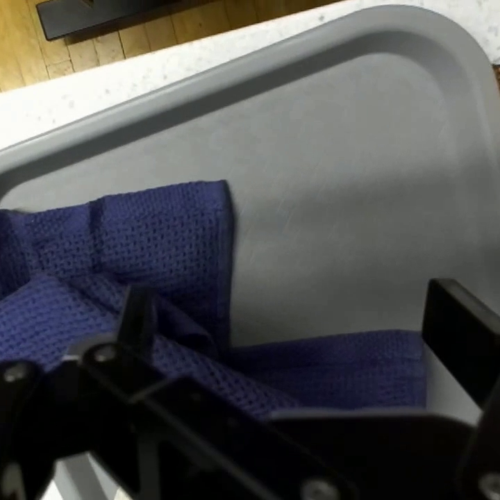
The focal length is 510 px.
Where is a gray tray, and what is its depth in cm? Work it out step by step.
Position in the image: (344, 123)
Opposite edges: (238, 59), (252, 344)
Apparent size = √((252 − 238)² + (344 − 59)²) = 285 px
True size ≈ 16.1 cm
Depth = focal length × true size / apparent size = 510 × 16.1 / 285 = 28.8 cm
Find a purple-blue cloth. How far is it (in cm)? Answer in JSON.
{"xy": [2, 278], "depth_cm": 28.1}
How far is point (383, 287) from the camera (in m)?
0.290
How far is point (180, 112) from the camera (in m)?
0.265
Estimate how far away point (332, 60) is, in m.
0.259
